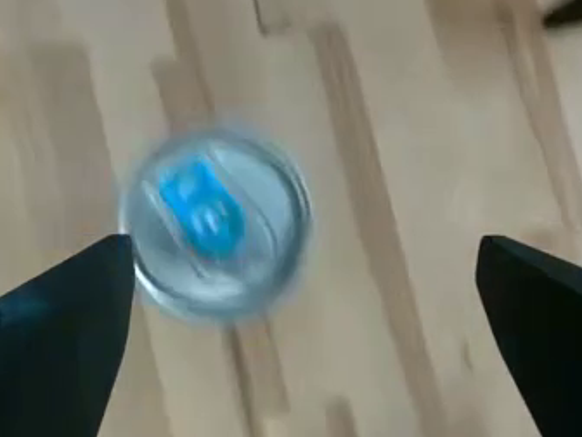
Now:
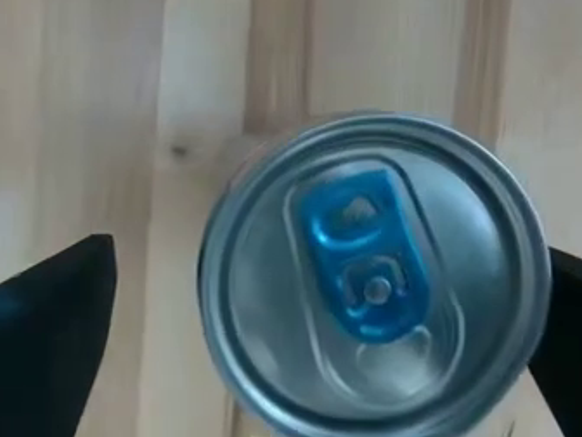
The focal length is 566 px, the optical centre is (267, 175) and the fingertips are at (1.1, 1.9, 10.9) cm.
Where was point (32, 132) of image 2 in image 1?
[31, 235]
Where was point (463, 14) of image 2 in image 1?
[315, 54]
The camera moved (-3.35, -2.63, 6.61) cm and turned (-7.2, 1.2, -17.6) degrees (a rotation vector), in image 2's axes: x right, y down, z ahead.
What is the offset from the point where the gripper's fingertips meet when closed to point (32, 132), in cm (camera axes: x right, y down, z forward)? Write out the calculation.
Match in image 1: (31, 235)
Lens distortion: small
Corrected for the turn = (31, 235) rotated by (7.2, -1.2, 17.6) degrees = (20, 88)
Shift in y = 88 - 132 = -44 px
Pixels from centre = 88 - 175 = -87 px
Depth = (focal length · move down - pixels from centre · move ahead) / shift = (566 · (-2.63) - (-87) · 6.61) / (-44) = (-1488.58 - (-575.07)) / (-44) = -913.51 / (-44) = 20.8 cm
Right of the camera = (x - centre x) · depth / focal length = (32 - 267) · 20.8 / 566 = -8.6 cm
Down from the camera = (y - centre y) · depth / focal length = (132 - 175) · 20.8 / 566 = -1.6 cm
From the fingertips = (right, down, depth) - fingertips = (-8.6, -1.6, 20.8) - (1.1, 1.9, 10.9) = (-9.7, -3.5, 9.9) cm
Between the fingers? no
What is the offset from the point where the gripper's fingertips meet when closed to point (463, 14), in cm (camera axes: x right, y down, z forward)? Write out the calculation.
Match in image 1: (315, 54)
Lens distortion: small
Corrected for the turn = (315, 54) rotated by (7.2, -1.2, 17.6) degrees = (351, -2)
Shift in x = 351 - 463 = -112 px
Pixels from centre = 351 - 267 = 84 px
Depth = (focal length · move right - pixels from centre · move ahead) / shift = (566 · (-3.35) - 84 · 6.61) / (-112) = (-1896.1 - 555.24) / (-112) = -2451.34 / (-112) = 21.9 cm
Right of the camera = (x - centre x) · depth / focal length = (463 - 267) · 21.9 / 566 = 7.6 cm
Down from the camera = (y - centre y) · depth / focal length = (14 - 175) · 21.9 / 566 = -6.2 cm
From the fingertips = (right, down, depth) - fingertips = (7.6, -6.2, 21.9) - (1.1, 1.9, 10.9) = (6.5, -8.1, 11.0) cm
Between the fingers? no
